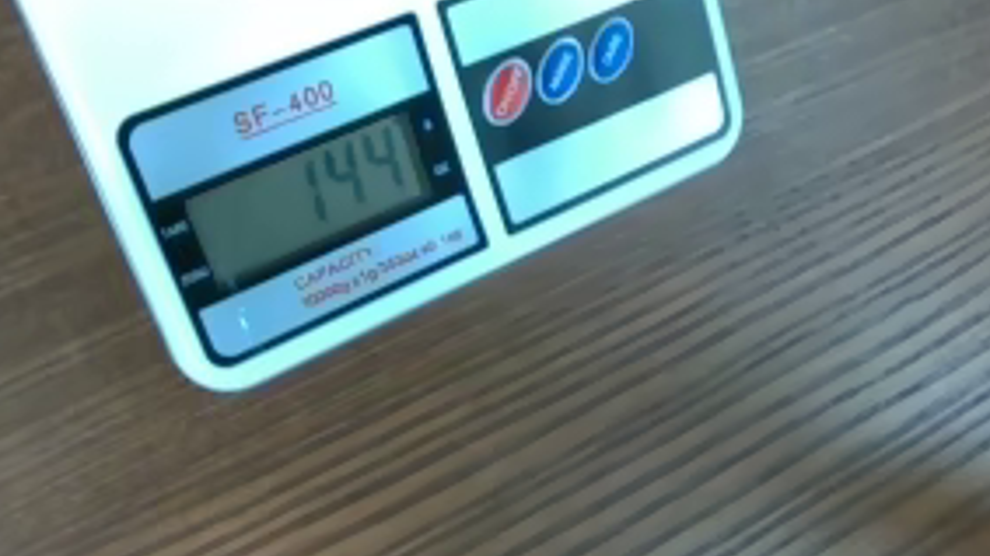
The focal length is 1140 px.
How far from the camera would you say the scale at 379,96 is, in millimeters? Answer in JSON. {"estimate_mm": 244}
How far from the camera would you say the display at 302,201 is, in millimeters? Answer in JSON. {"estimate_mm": 241}
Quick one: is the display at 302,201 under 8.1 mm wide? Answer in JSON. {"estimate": false}
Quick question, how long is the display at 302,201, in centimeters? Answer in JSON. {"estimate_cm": 5.0}
